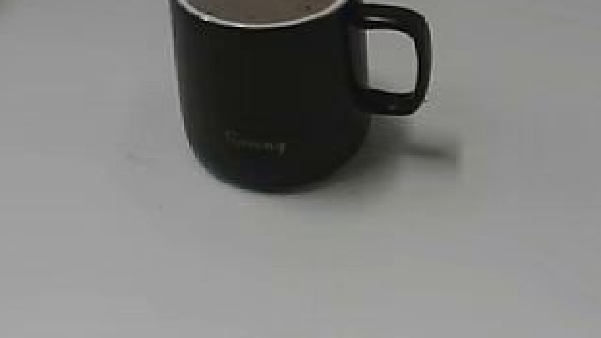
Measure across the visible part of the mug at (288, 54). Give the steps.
True size ≈ 11.0 cm
Endpoints: (176, 66), (429, 41)
Size in the image = √((429 - 176)² + (66 - 41)²) = 254 px
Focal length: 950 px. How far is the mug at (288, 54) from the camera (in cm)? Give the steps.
Depth = focal length · true size / size in the image = 950 · 11.0 / 254 = 41.1 cm
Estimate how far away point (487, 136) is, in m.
0.467
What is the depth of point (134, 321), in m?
0.391
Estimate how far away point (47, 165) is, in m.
0.445
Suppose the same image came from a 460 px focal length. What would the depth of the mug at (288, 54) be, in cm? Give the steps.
Depth = focal length · true size / size in the image = 460 · 11.0 / 254 = 19.9 cm
